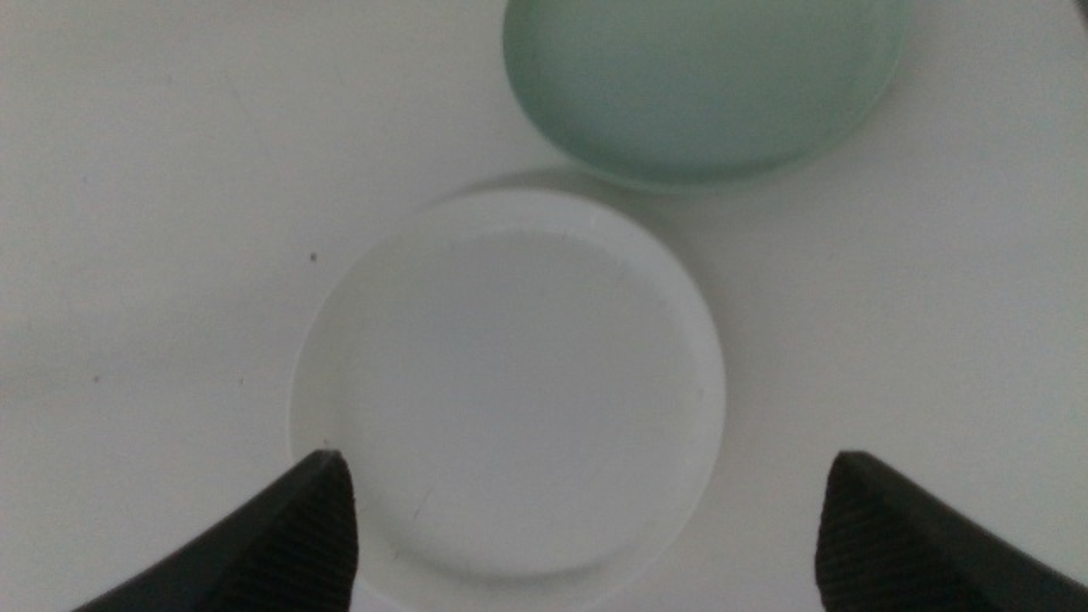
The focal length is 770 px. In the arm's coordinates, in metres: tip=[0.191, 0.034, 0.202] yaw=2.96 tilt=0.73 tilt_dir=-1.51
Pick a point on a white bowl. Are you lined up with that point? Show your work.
White bowl: pixel (512, 391)
Spot straight below the gripper: (672, 557)
Offset right in the image: about -0.064 m
Offset up in the image: about 0.068 m
Image right, in the arm's axes = (cos(yaw), sin(yaw)) = (cos(2.96), sin(2.96)) = (-0.984, 0.181)
Image up, in the arm's axes = (-sin(yaw), cos(yaw)) = (-0.181, -0.984)
Move = offset right * image right + offset up * image up = -0.064 * (-0.984, 0.181) + 0.068 * (-0.181, -0.984) = (0.051, -0.078) m
Target = tip + move = (0.191, 0.034) + (0.051, -0.078) = (0.242, -0.044) m
Distance to move = sqrt(0.051^2 + (-0.078)^2) = 0.093 m
Lined up (within 0.02 m)? 0.093 >= 0.02, so no
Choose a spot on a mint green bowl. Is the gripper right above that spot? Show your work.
Mint green bowl: pixel (701, 82)
Spot straight below the gripper: (672, 557)
Offset right in the image: about 0.026 m
Offset up in the image: about 0.211 m
Image right, in the arm's axes = (cos(yaw), sin(yaw)) = (cos(2.96), sin(2.96)) = (-0.984, 0.181)
Image up, in the arm's axes = (-sin(yaw), cos(yaw)) = (-0.181, -0.984)
Move = offset right * image right + offset up * image up = 0.026 * (-0.984, 0.181) + 0.211 * (-0.181, -0.984) = (-0.064, -0.203) m
Target = tip + move = (0.191, 0.034) + (-0.064, -0.203) = (0.127, -0.169) m
Distance to move = sqrt((-0.064)^2 + (-0.203)^2) = 0.213 m
Lined up (within 0.02 m)? 0.213 >= 0.02, so no
